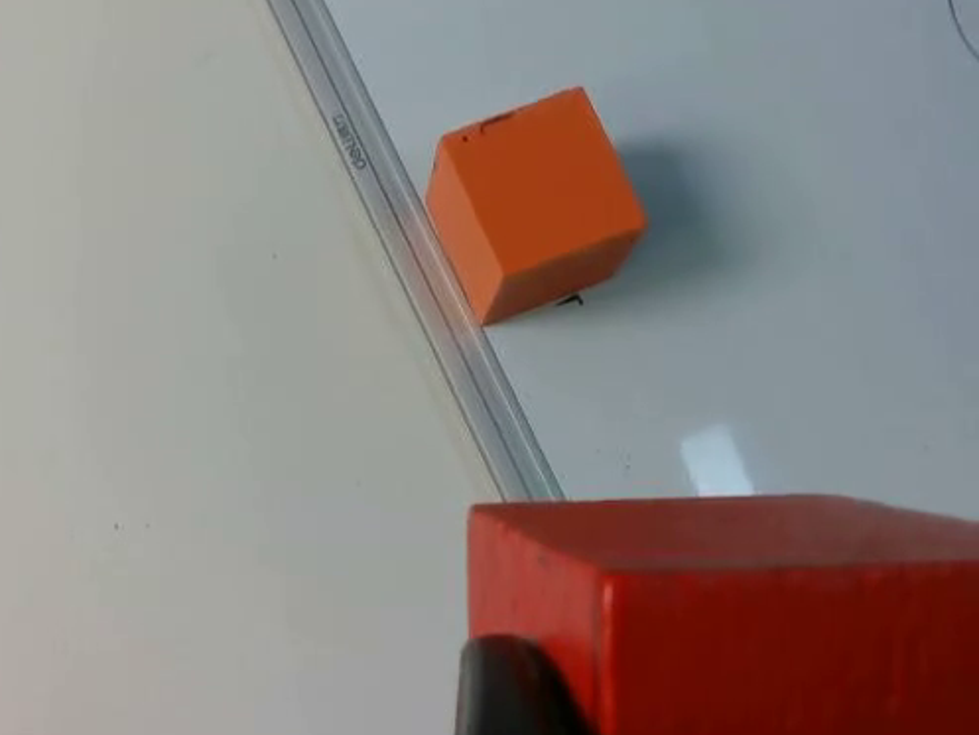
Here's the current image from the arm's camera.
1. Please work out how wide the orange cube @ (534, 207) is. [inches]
2.6
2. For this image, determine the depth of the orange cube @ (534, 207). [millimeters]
372
